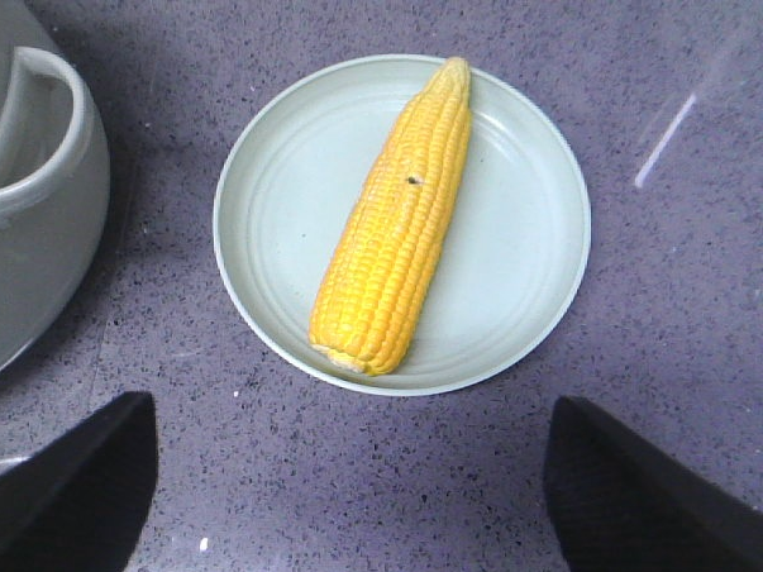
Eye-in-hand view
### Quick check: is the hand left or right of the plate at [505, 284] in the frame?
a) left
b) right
a) left

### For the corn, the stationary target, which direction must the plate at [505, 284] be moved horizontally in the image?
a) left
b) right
a) left

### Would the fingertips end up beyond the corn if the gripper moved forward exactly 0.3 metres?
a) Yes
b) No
a) Yes

